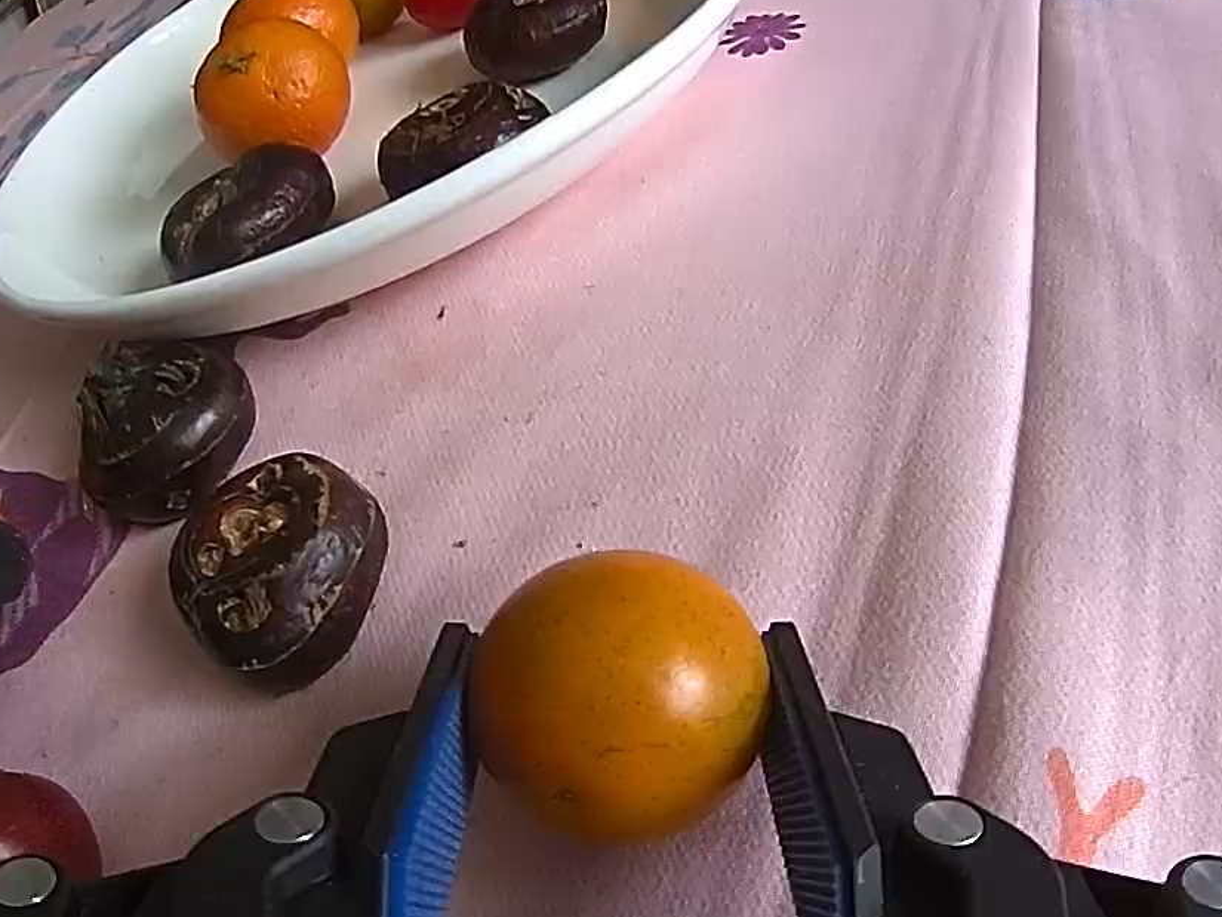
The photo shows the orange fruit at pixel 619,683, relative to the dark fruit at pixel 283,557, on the right.
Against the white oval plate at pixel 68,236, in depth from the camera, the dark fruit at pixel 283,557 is closer.
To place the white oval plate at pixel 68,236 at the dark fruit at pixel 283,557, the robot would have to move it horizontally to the right in the image.
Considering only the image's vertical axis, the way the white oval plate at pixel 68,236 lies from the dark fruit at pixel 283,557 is up.
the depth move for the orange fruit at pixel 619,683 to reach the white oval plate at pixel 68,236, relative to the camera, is farther
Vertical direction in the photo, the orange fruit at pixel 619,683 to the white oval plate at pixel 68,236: up.
